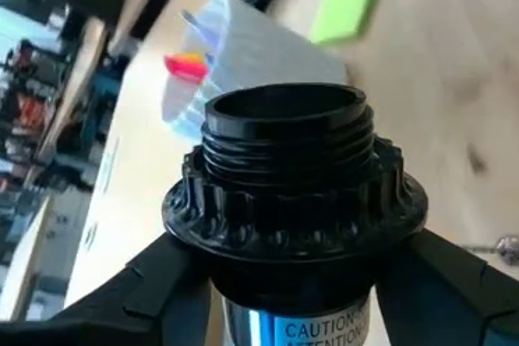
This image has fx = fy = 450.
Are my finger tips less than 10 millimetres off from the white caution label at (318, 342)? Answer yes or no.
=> no
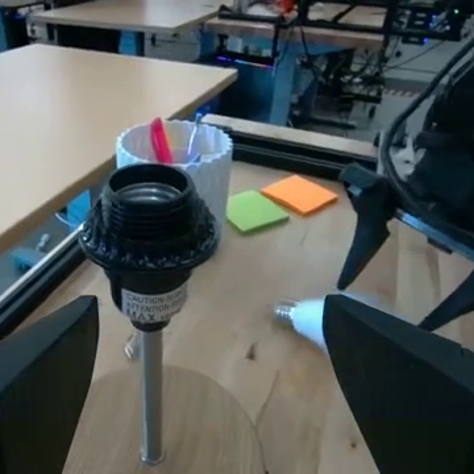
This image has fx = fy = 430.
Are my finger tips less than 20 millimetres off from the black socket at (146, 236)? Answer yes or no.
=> no
